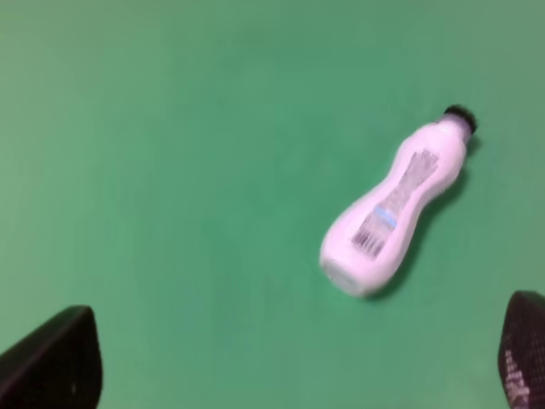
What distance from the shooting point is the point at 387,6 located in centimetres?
42.8

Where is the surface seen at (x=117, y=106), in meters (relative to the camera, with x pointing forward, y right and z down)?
(0.386, -0.109, -0.069)

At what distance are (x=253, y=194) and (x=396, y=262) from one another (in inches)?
4.14

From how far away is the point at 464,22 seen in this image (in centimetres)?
42.6

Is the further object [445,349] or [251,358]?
[251,358]

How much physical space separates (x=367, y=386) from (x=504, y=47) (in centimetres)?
27.7

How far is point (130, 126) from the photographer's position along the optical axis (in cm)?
38.1

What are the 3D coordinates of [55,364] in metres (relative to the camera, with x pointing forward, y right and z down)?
(0.087, -0.034, 0.025)

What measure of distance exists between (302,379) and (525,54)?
297 millimetres

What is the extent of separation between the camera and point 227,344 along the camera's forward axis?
33.0 cm

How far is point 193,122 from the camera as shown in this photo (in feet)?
1.262

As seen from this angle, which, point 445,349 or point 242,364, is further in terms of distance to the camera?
point 242,364

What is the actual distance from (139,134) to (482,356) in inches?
12.64

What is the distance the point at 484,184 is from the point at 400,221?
0.295 feet

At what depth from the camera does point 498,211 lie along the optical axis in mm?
371

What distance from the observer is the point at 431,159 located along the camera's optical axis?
344 millimetres

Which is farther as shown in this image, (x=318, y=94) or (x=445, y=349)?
(x=318, y=94)

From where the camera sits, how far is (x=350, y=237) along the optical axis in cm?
32.5

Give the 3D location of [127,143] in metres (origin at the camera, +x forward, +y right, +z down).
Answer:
(0.376, -0.100, -0.042)

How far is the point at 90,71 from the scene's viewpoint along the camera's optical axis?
0.394m

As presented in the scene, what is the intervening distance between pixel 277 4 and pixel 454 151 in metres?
0.181
